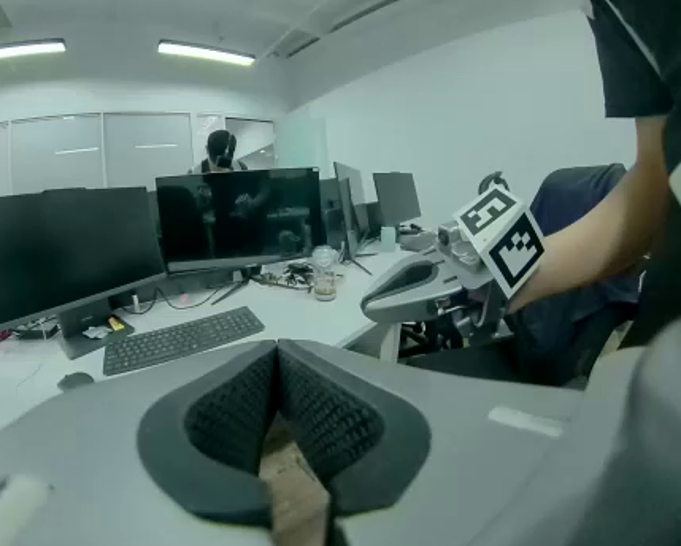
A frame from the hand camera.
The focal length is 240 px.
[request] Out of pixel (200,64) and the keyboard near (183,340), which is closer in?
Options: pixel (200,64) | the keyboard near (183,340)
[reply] the keyboard near (183,340)
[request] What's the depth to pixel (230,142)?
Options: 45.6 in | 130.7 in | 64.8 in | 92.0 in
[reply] 45.6 in
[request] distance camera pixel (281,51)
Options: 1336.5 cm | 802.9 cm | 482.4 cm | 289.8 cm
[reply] 289.8 cm
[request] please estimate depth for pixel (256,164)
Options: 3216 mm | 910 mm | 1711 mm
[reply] 3216 mm
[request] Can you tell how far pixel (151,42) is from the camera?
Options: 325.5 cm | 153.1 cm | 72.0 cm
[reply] 153.1 cm
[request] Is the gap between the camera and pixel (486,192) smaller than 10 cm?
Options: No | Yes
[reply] No
